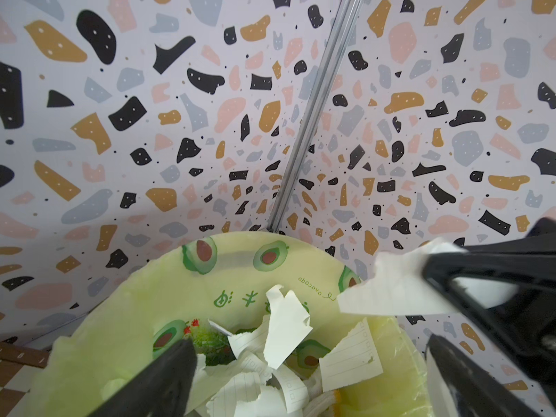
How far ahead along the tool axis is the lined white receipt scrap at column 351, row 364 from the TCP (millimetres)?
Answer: approx. 92 millimetres
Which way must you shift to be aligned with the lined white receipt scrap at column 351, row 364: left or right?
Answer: right
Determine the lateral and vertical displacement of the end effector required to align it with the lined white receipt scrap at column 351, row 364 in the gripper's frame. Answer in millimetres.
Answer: 42 millimetres right; 152 millimetres down
